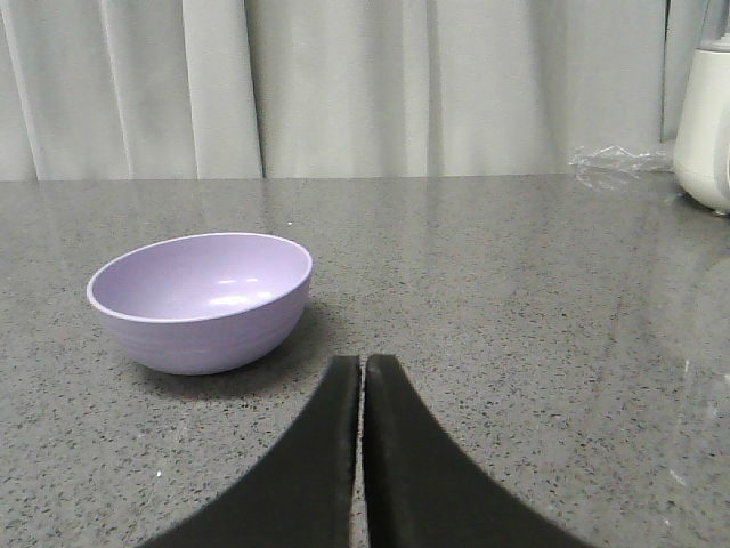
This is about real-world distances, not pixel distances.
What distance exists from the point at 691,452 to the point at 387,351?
17.3 cm

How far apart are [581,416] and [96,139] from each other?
749 millimetres

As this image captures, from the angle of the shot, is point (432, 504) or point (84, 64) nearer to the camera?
point (432, 504)

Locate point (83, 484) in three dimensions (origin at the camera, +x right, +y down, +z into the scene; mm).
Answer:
(-130, 105, 268)

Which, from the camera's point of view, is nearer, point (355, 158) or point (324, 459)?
point (324, 459)

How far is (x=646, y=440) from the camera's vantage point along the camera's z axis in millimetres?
287

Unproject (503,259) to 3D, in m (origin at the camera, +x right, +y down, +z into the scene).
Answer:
(0.125, 0.002, 0.512)

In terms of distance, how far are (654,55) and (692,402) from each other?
58.3 cm

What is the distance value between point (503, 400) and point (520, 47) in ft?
1.846

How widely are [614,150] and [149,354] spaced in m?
0.703

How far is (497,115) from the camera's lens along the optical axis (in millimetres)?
782

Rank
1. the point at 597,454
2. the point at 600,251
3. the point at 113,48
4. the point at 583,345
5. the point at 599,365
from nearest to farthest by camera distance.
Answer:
1. the point at 597,454
2. the point at 599,365
3. the point at 583,345
4. the point at 600,251
5. the point at 113,48

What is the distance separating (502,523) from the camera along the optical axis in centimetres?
6.4

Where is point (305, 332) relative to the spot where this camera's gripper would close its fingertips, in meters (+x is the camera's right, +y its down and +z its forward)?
(-0.041, 0.021, 0.272)

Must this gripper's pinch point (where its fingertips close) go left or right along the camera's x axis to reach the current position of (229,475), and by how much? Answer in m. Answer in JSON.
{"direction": "left", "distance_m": 0.063}

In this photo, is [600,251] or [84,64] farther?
[84,64]

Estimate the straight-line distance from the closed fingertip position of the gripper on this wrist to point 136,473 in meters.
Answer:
0.201

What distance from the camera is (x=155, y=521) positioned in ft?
0.809

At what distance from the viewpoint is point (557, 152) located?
2.640 ft

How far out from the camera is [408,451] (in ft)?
0.267

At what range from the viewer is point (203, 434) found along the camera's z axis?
0.298m

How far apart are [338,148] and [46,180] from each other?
1.374 feet

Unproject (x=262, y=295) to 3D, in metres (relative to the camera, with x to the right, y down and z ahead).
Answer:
(-0.071, 0.026, 0.399)

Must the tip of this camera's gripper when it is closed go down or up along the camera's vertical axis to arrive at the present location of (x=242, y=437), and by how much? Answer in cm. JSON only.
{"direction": "down", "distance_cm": 6.3}

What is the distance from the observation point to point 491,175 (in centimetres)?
80.8

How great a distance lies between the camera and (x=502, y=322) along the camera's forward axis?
403 mm

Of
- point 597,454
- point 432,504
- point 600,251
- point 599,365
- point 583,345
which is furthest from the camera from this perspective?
point 600,251
